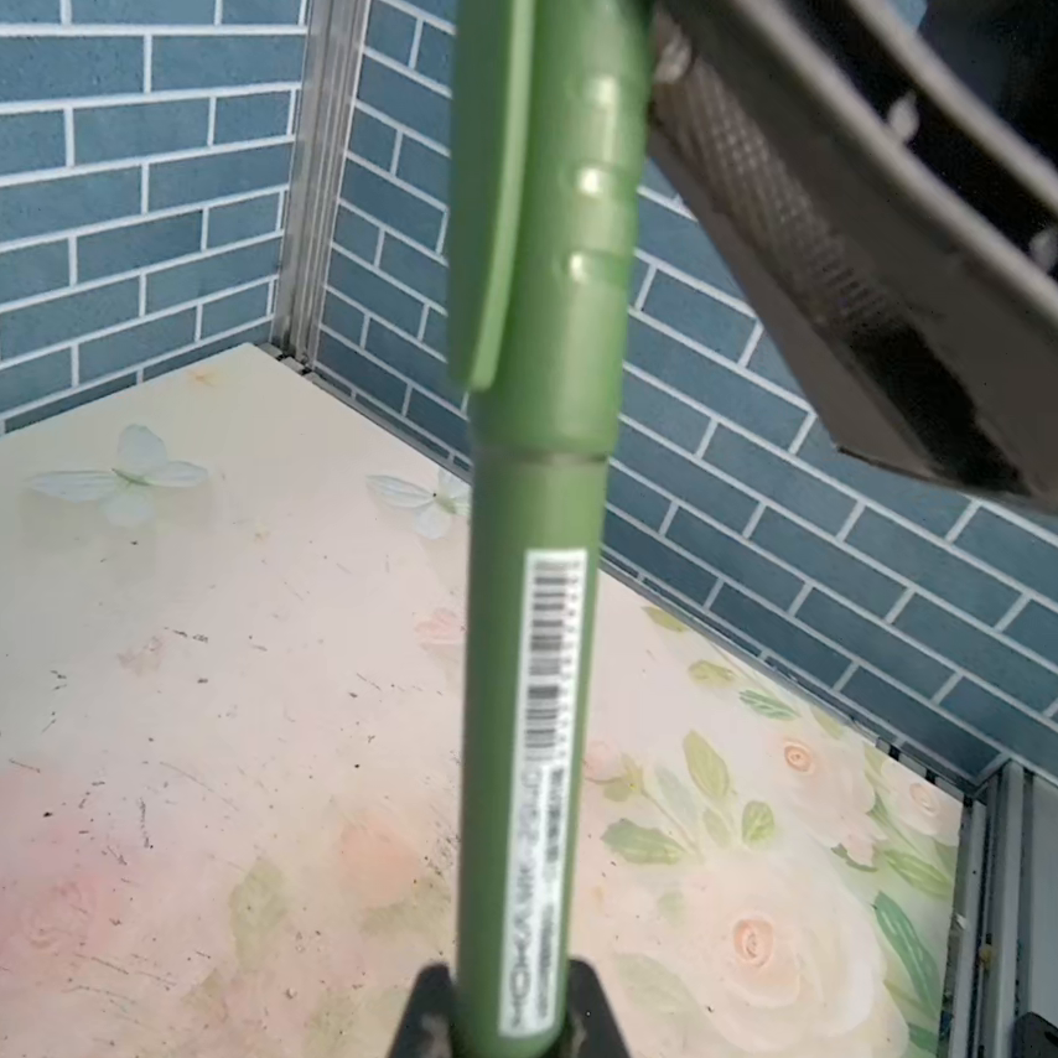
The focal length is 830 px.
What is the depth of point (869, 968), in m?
0.488
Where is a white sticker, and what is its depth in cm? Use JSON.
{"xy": [559, 566], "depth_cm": 6.9}
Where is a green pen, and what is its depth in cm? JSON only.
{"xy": [550, 30], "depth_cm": 5.9}
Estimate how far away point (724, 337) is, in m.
0.635
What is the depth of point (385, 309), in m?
0.792
